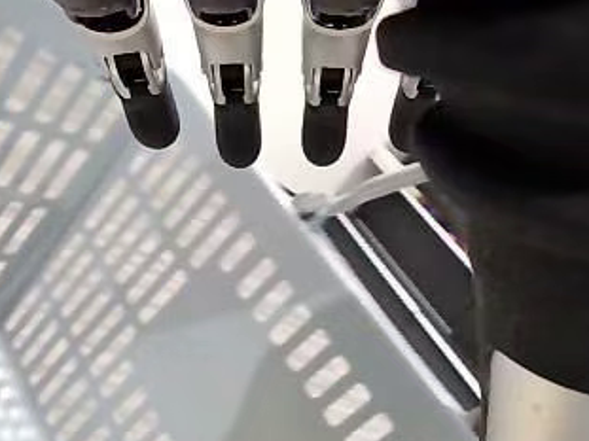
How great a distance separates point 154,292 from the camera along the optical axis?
27.6cm

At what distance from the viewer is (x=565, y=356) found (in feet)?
0.236

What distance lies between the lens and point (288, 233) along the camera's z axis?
0.782 ft

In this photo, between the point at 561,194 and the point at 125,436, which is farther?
the point at 125,436

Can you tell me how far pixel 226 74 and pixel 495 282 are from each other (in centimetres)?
11.6

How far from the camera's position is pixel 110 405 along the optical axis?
0.920ft

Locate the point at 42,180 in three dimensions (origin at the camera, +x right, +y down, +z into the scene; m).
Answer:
(-0.127, -0.019, 0.294)

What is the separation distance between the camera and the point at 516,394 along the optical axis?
0.265 feet

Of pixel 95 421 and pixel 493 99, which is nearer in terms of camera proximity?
pixel 493 99

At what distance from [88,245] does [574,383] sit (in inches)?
10.81

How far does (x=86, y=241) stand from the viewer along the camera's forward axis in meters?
0.307

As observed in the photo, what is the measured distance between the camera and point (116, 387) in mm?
281

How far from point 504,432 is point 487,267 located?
30mm

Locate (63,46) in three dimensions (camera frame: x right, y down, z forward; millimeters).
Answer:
(-99, -73, 258)

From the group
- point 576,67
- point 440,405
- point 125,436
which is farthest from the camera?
point 125,436

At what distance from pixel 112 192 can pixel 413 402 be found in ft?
0.618

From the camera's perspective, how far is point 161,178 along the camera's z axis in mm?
282

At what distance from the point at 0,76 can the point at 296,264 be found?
0.480 feet

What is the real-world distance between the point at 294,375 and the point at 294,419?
17mm

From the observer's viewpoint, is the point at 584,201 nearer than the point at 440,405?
Yes

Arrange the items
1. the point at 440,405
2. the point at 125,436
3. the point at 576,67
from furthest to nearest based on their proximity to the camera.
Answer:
the point at 125,436 → the point at 440,405 → the point at 576,67

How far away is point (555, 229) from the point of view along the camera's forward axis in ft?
0.200

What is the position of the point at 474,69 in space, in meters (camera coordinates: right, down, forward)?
(0.018, -0.015, 0.059)
